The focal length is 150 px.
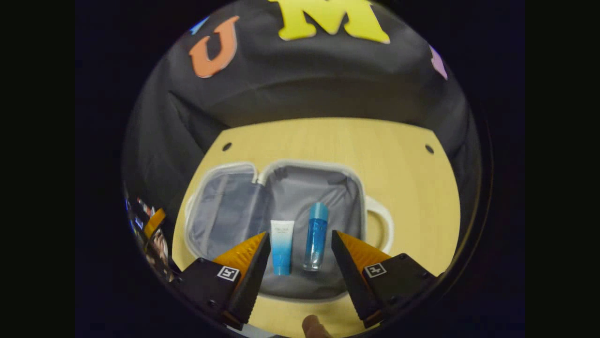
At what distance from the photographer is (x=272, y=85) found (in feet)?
1.43

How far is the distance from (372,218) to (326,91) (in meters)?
0.45

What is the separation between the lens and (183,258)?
26.9cm

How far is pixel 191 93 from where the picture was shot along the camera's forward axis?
360 mm

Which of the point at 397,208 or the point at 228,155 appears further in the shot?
the point at 228,155

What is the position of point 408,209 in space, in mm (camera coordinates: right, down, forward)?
(243, 63, 270)

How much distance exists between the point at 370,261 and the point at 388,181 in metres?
0.29

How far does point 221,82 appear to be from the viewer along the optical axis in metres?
0.38

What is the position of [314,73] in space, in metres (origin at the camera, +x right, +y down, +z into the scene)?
(0.056, -0.393, 0.371)

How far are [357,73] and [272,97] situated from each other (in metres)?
0.32

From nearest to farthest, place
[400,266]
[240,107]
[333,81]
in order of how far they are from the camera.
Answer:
[400,266]
[333,81]
[240,107]

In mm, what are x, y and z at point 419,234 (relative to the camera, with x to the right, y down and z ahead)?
(260, 121, 233)

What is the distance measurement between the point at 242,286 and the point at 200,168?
0.51 metres

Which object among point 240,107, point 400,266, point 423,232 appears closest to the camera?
point 400,266

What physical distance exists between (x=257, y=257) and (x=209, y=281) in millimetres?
46

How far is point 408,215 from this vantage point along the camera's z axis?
262 millimetres

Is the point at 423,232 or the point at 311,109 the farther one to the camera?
the point at 311,109

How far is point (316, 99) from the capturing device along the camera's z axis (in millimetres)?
459

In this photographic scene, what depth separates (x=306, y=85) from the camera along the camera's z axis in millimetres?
413

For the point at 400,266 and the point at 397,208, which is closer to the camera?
the point at 400,266

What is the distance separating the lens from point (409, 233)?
9.52 inches

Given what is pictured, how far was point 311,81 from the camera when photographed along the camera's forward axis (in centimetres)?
39.8

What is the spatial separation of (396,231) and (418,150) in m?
0.28
